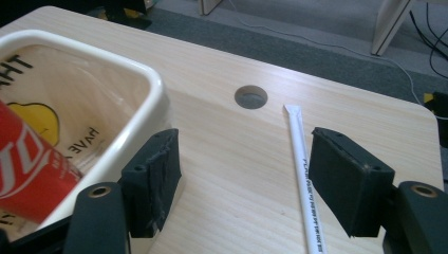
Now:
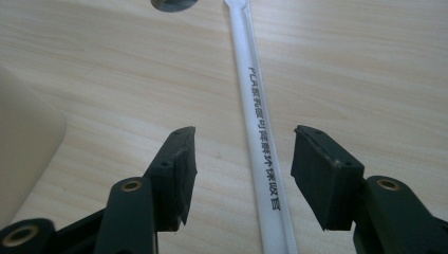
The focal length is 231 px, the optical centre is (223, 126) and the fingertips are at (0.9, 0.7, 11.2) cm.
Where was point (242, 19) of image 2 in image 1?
[297, 122]
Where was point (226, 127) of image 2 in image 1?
[287, 195]
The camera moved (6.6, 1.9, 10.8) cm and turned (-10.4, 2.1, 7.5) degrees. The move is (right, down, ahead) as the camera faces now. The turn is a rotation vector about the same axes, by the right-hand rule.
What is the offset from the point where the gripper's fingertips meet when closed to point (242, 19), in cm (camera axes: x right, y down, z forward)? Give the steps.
Same point in image 1: (297, 122)
Lens distortion: small
Corrected for the turn = (297, 122) rotated by (10.4, -2.1, -7.5) degrees = (285, 71)
Disparity in y = 71 − 19 = 52 px
Pixels from centre = 71 − 126 = -55 px
Depth = (focal length × move down − pixels from centre × move ahead) / disparity = (231 × 1.9 − (-55) × 10.8) / 52 = (438.9 − (-594)) / 52 = 1032.9 / 52 = 19.9 cm
Right of the camera = (x − centre x) × depth / focal length = (242 − 223) × 19.9 / 231 = 1.6 cm
Down from the camera = (y − centre y) × depth / focal length = (19 − 126) × 19.9 / 231 = -9.2 cm
Offset = (right, down, depth) − fingertips = (1.6, -9.2, 19.9) − (0.9, 0.7, 11.2) = (0.7, -9.9, 8.7) cm
Would the fingertips close on that exact spot? no
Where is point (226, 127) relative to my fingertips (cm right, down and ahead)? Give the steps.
Same point in image 1: (287, 195)
Lens distortion: small
Corrected for the turn = (287, 195) rotated by (10.4, -2.1, -7.5) degrees = (281, 143)
Disparity in x = 281 − 226 = 55 px
Pixels from centre = 281 − 223 = 58 px
Depth = (focal length × move right − pixels from centre × move ahead) / disparity = (231 × 6.6 − 58 × 10.8) / 55 = (1524.6 − 626.4) / 55 = 898.2 / 55 = 16.3 cm
Right of the camera = (x − centre x) × depth / focal length = (226 − 223) × 16.3 / 231 = 0.2 cm
Down from the camera = (y − centre y) × depth / focal length = (127 − 126) × 16.3 / 231 = 0.1 cm
Offset = (right, down, depth) − fingertips = (0.2, 0.1, 16.3) − (0.9, 0.7, 11.2) = (-0.7, -0.6, 5.1) cm
Would the fingertips close on that exact spot? no
